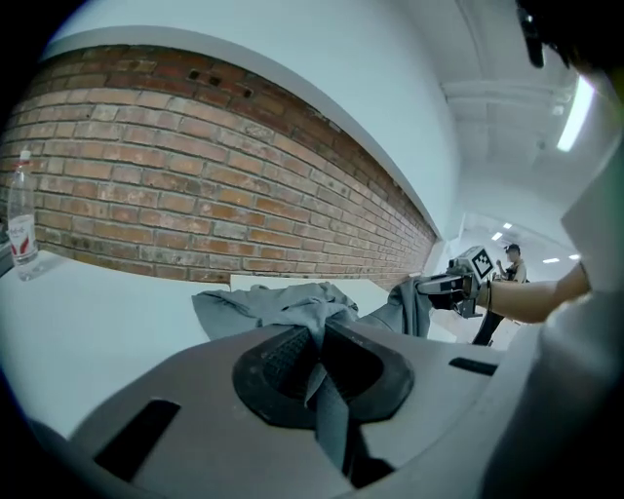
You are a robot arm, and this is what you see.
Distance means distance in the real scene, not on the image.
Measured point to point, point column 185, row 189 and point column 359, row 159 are 75.2 centimeters apart.
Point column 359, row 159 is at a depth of 66.9 centimeters.
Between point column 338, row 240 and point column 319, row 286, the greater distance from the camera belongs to point column 338, row 240.
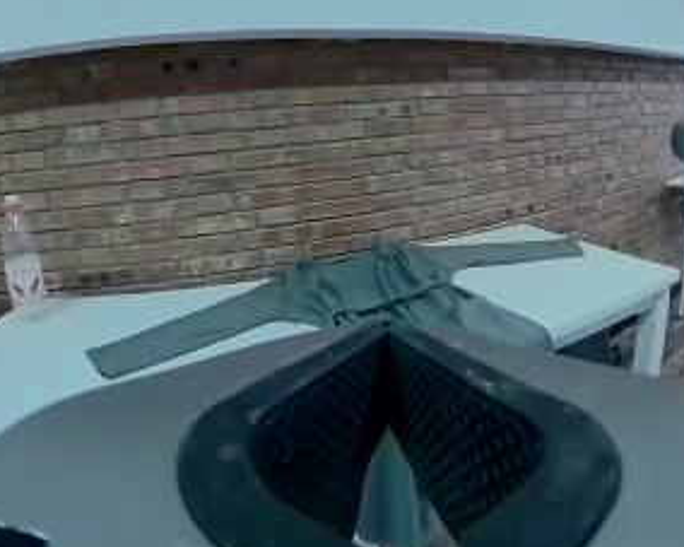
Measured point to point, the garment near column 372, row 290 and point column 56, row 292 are 95.1 centimeters apart.
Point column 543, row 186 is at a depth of 127.9 centimeters.
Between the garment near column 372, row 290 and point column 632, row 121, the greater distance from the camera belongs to point column 632, row 121.
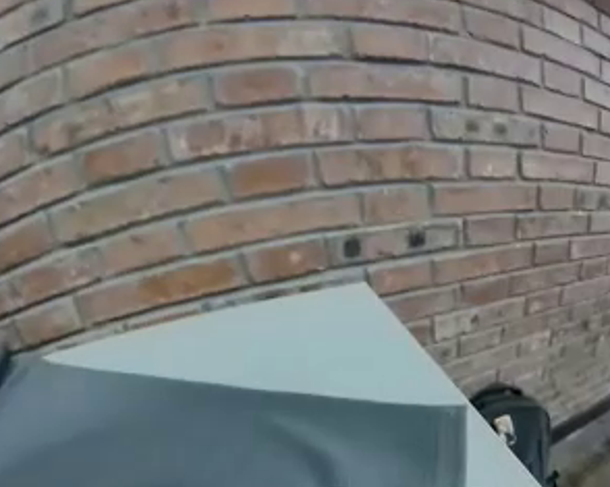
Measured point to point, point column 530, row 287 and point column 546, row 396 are 41.8 centimeters apart.
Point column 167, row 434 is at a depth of 18.0 centimeters.
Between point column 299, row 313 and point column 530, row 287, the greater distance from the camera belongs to point column 530, row 287.
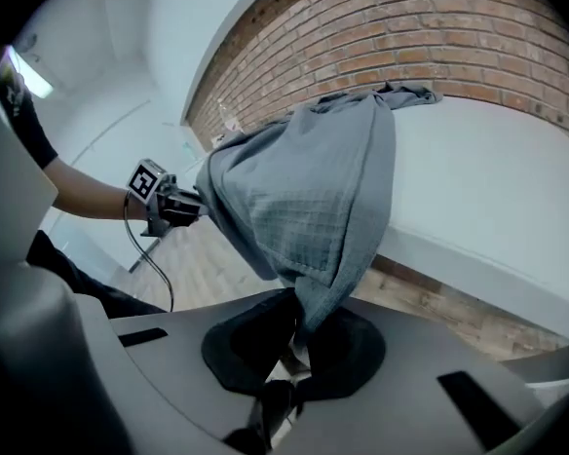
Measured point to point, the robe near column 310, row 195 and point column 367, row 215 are 3.7 centimeters apart.
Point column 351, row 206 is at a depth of 7.6 centimeters.
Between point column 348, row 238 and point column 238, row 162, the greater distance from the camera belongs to point column 238, row 162.
